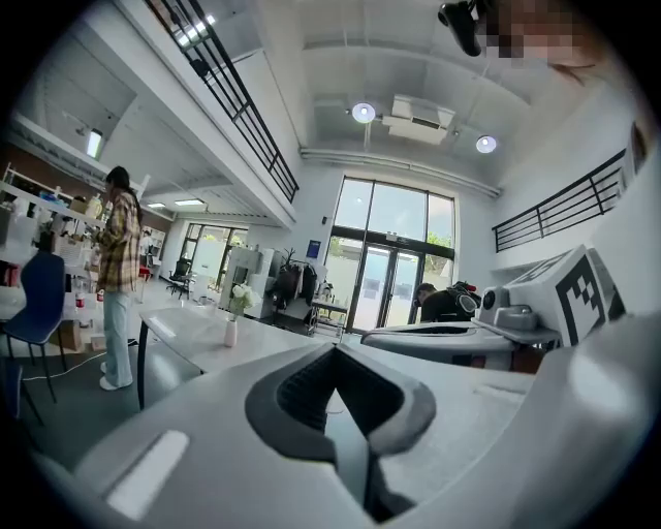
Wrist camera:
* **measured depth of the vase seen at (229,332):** 2.0 feet.
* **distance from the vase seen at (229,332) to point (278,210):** 10.2 feet.
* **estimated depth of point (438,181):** 12.2 feet.
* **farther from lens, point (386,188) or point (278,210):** Point (386,188).
